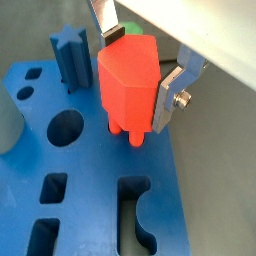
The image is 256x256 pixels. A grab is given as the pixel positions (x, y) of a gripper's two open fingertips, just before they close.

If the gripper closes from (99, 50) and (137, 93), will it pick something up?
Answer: No

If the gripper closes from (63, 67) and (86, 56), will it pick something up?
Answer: No

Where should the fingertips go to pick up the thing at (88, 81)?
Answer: [[49, 72], [99, 56]]

